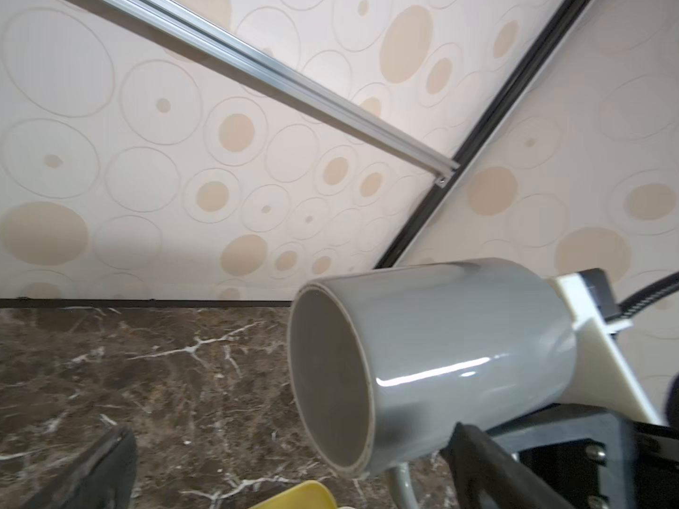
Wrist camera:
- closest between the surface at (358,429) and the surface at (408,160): the surface at (358,429)
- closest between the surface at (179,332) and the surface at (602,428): the surface at (602,428)
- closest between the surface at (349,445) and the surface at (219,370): the surface at (349,445)
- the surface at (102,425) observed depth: 36 centimetres
